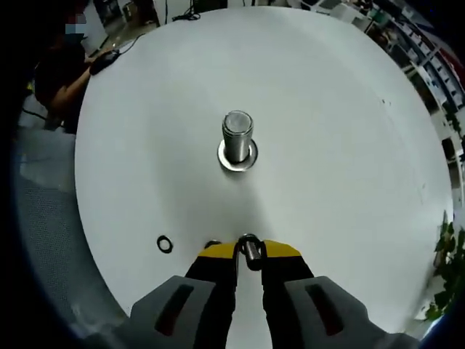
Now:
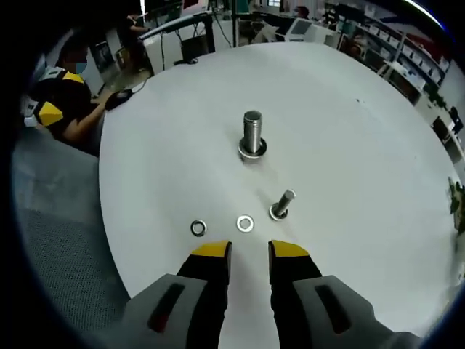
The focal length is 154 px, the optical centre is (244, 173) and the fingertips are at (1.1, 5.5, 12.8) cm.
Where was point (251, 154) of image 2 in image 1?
[235, 165]
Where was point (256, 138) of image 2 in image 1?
[242, 148]
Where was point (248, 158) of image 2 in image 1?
[230, 170]
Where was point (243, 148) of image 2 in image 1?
[224, 157]
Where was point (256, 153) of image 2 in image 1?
[242, 163]
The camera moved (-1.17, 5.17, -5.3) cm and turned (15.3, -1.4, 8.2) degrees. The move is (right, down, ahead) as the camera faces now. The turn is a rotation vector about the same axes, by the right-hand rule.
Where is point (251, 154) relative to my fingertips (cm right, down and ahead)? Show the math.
In image 1: (235, 165)
Lens distortion: small
With the camera's turn undone = (235, 165) rotated by (-15.3, 1.4, -8.2) degrees = (241, 208)
Disparity in y = 208 - 154 = 54 px
Pixels from centre = 208 - 173 = 35 px
Depth = (focal length * move down - pixels from centre * move ahead) / disparity = (154 * 5.17 - 35 * (-5.3)) / 54 = (796.18 - (-185.5)) / 54 = 981.68 / 54 = 18.2 cm
Right of the camera = (x - centre x) * depth / focal length = (251 - 244) * 18.2 / 154 = 0.8 cm
Down from the camera = (y - centre y) * depth / focal length = (154 - 173) * 18.2 / 154 = -2.2 cm
Offset = (right, down, depth) - fingertips = (0.8, -2.2, 18.2) - (1.1, 5.5, 12.8) = (-0.3, -7.7, 5.4) cm
Is that point where the fingertips would close? no
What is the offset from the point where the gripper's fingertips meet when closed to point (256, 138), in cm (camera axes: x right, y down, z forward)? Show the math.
In image 1: (242, 148)
Lens distortion: small
With the camera's turn undone = (242, 148) rotated by (-15.3, 1.4, -8.2) degrees = (245, 190)
Disparity in y = 190 - 138 = 52 px
Pixels from centre = 190 - 173 = 17 px
Depth = (focal length * move down - pixels from centre * move ahead) / disparity = (154 * 5.17 - 17 * (-5.3)) / 52 = (796.18 - (-90.1)) / 52 = 886.28 / 52 = 17.0 cm
Right of the camera = (x - centre x) * depth / focal length = (256 - 244) * 17.0 / 154 = 1.3 cm
Down from the camera = (y - centre y) * depth / focal length = (138 - 173) * 17.0 / 154 = -3.9 cm
Offset = (right, down, depth) - fingertips = (1.3, -3.9, 17.0) - (1.1, 5.5, 12.8) = (0.2, -9.4, 4.2) cm
Is that point where the fingertips would close? no
